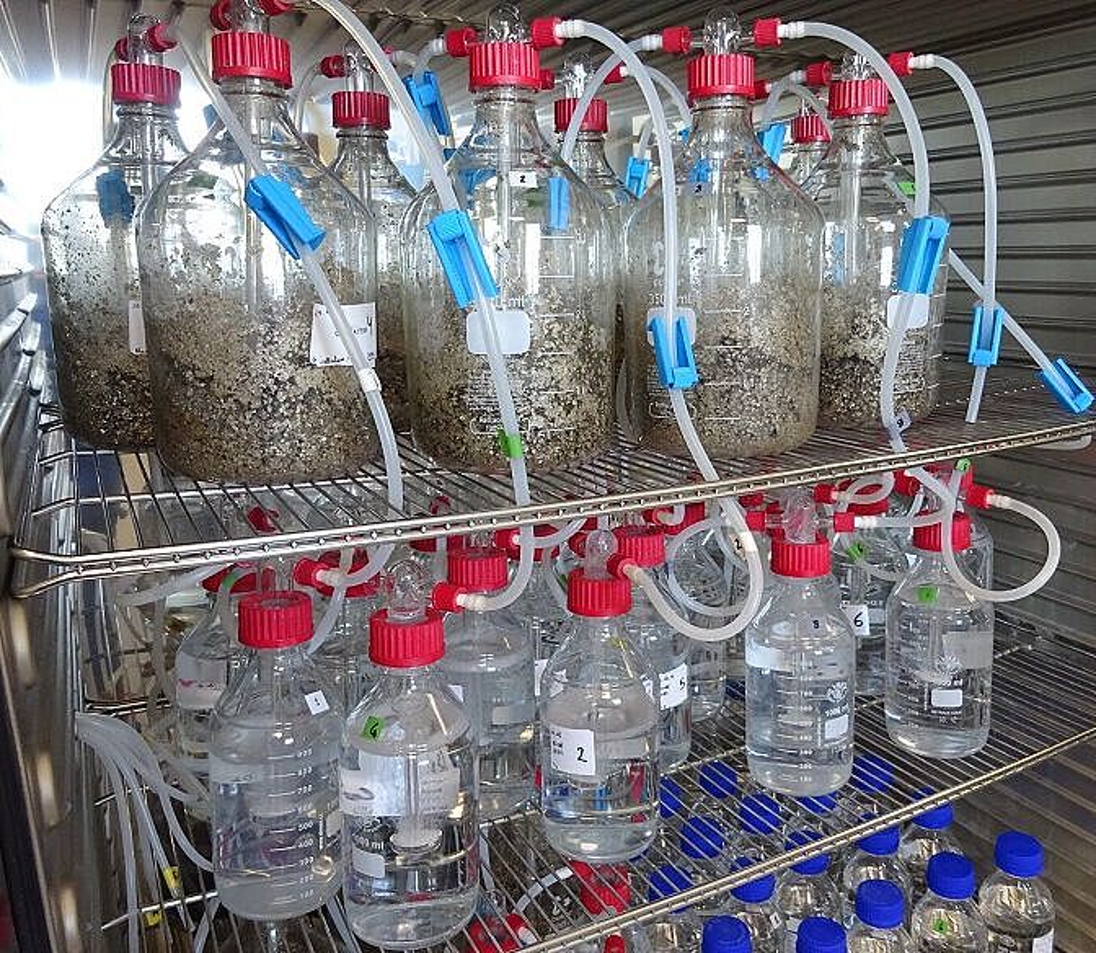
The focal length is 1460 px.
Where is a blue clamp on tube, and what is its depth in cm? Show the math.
Position in the image: (452, 258)
Edges: (444, 212), (475, 297)
Size in the image = sqrt((475 - 444)^2 + (297 - 212)^2) = 90 px
True size ≈ 6.4 cm
Distance from the camera = focal length * true size / size in the image = 1460 * 6.4 / 90 = 103.8 cm
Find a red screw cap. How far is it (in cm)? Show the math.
Position in the image: (251, 57)
Edges: (212, 49), (289, 64)
Size in the image = sqrt((289 - 212)^2 + (64 - 49)^2) = 78 px
True size ≈ 5.6 cm
Distance from the camera = focal length * true size / size in the image = 1460 * 5.6 / 78 = 104.8 cm
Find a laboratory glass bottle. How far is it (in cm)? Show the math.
Position in the image: (729, 276)
Edges: (720, 8), (733, 456)
Size in the image = sqrt((733 - 720)^2 + (456 - 8)^2) = 448 px
True size ≈ 36.9 cm
Distance from the camera = focal length * true size / size in the image = 1460 * 36.9 / 448 = 120.3 cm
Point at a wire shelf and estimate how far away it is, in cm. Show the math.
Position in the image: (354, 513)
Edges: (20, 529), (1088, 423)
Size in the image = sqrt((1088 - 20)^2 + (529 - 423)^2) = 1073 px
True size ≈ 88.0 cm
Distance from the camera = focal length * true size / size in the image = 1460 * 88.0 / 1073 = 119.7 cm
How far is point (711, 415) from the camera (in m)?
1.196
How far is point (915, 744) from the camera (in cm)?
143.4
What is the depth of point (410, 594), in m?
1.135
